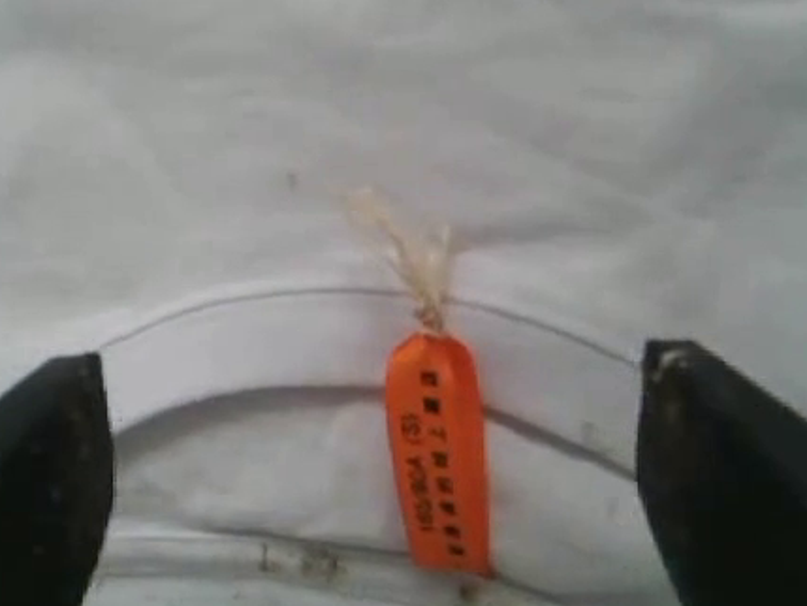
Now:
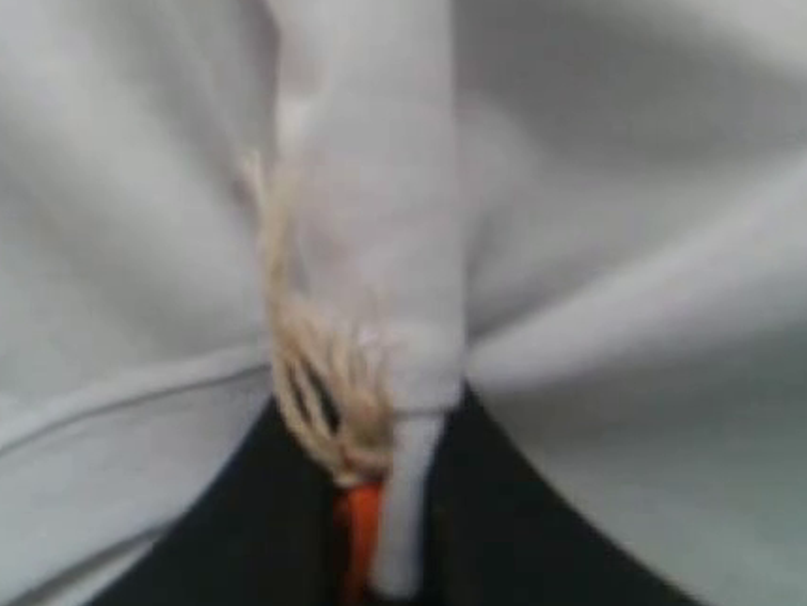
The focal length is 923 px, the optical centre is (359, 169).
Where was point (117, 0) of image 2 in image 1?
[299, 47]
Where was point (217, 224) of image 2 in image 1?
[359, 186]
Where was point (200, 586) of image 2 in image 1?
on the gripper
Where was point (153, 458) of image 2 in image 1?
[319, 337]
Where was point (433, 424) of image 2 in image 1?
moved
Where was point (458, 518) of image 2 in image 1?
on the gripper
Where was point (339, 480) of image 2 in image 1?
on the gripper
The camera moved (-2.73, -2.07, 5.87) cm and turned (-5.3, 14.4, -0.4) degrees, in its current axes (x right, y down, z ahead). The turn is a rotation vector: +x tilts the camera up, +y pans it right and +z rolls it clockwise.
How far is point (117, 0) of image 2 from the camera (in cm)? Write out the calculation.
Match in image 1: (299, 47)
Lens distortion: small
With the camera's turn undone = (299, 47) rotated by (5.3, -14.4, 0.4) degrees = (55, -51)
Shift in x = 55 - 117 = -62 px
Pixels from centre = 55 - 359 = -304 px
Depth = (focal length * move right - pixels from centre * move ahead) / shift = (923 * (-2.73) - (-304) * 5.87) / (-62) = (-2519.79 - (-1784.48)) / (-62) = -735.31 / (-62) = 11.9 cm
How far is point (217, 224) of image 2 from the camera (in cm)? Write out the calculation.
Match in image 1: (359, 186)
Lens distortion: small
With the camera's turn undone = (359, 186) rotated by (5.3, -14.4, 0.4) degrees = (122, 98)
Shift in y = 98 - 224 = -126 px
Pixels from centre = 98 - 169 = -71 px
Depth = (focal length * move down - pixels from centre * move ahead) / shift = (923 * (-2.07) - (-71) * 5.87) / (-126) = (-1910.61 - (-416.77)) / (-126) = -1493.84 / (-126) = 11.9 cm
